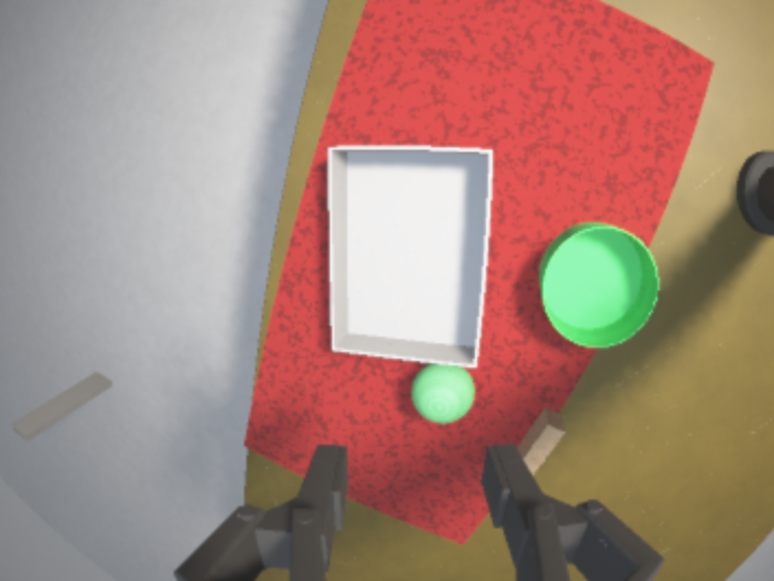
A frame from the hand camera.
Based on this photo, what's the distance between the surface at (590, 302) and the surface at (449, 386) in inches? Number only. 7
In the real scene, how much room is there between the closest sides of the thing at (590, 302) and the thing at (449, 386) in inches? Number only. 4
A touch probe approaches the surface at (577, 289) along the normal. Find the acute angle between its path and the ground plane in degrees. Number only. 90
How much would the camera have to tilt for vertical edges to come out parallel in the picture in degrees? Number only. 69
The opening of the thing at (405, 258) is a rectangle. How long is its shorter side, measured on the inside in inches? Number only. 6
